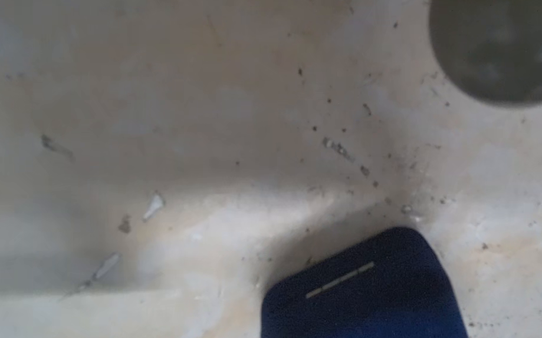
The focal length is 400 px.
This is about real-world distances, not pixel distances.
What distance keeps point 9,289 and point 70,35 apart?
6.6 cm

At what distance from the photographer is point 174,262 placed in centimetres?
11.3

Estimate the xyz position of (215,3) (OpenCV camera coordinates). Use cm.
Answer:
(-1.1, -3.4, 8.4)

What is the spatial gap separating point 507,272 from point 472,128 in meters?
0.055

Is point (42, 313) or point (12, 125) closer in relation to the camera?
point (12, 125)

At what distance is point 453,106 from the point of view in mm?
99

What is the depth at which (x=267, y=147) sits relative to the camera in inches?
3.96

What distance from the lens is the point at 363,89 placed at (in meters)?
0.095

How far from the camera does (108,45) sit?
0.087 m

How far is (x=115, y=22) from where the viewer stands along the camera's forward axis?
0.278 ft

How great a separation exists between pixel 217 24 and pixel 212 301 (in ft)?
0.244

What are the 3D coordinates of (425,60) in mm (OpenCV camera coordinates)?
(39, -25, 93)

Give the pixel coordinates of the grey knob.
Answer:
[528,17]

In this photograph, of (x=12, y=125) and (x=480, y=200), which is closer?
(x=12, y=125)

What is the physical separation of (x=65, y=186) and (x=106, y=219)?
0.012 metres

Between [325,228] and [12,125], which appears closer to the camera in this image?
[12,125]

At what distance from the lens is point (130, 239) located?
10.9 cm

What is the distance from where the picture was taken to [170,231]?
10.9 cm
